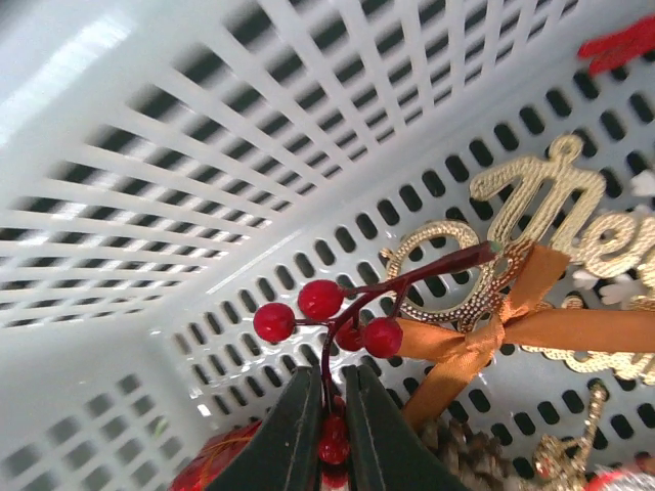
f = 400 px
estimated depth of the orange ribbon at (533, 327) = 5.0 inches
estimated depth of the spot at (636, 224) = 5.0 inches
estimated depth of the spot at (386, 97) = 4.2 inches
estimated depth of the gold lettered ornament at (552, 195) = 5.1 inches
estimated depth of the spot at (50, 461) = 5.0 inches
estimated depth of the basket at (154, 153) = 3.2 inches
